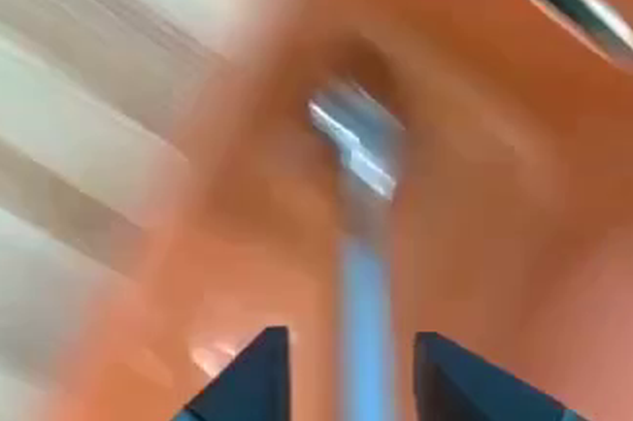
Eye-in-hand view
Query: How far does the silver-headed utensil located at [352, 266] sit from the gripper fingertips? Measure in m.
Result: 0.111 meters.
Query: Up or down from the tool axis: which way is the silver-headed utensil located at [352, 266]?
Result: Down.
